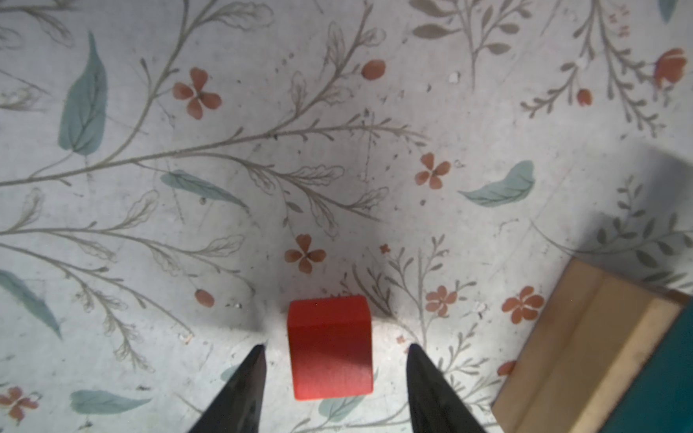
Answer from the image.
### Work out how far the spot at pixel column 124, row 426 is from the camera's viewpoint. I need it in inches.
Somewhere near 4.4in.

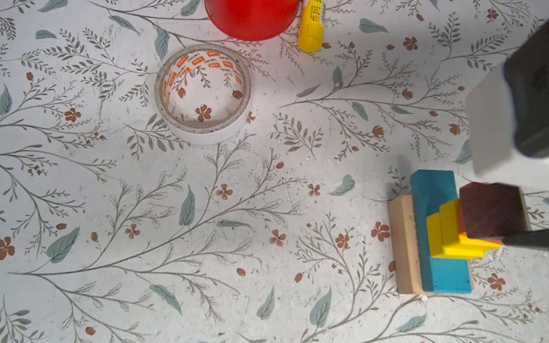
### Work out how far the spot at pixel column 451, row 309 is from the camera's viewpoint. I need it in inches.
Somewhere near 11.3in.

